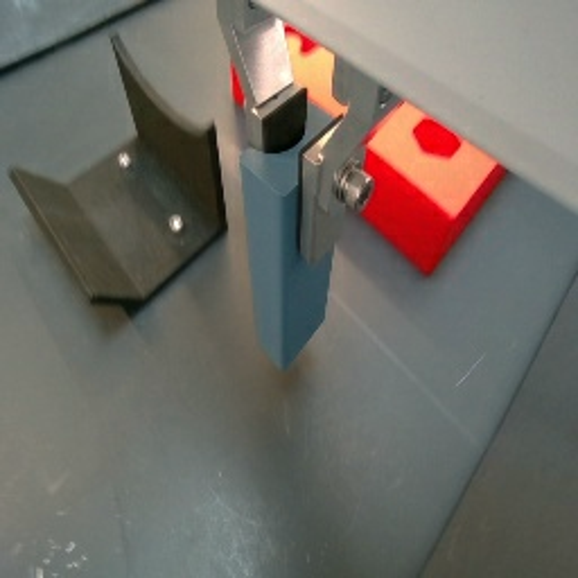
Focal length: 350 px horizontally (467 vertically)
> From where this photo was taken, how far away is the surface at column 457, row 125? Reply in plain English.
It's 0.067 metres away.
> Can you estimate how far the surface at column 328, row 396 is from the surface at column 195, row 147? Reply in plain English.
Best guess: 0.153 metres.
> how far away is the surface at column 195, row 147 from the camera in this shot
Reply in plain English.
It's about 0.240 metres away.
